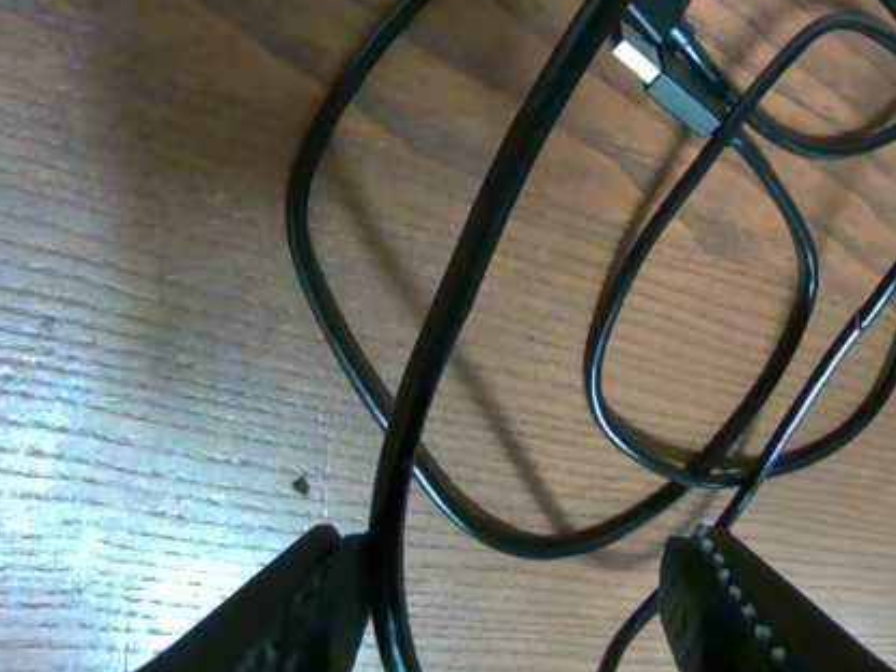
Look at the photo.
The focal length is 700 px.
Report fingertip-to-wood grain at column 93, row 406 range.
Estimated at 3.8 inches.
